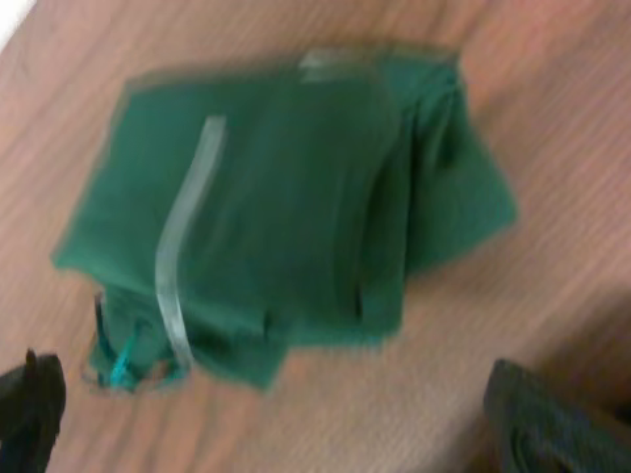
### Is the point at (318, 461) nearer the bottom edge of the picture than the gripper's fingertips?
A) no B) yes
B)

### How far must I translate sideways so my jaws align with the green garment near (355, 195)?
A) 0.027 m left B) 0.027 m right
B)

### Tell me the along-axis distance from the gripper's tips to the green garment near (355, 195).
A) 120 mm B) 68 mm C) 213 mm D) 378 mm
B)

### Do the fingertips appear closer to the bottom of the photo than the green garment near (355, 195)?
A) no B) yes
B)

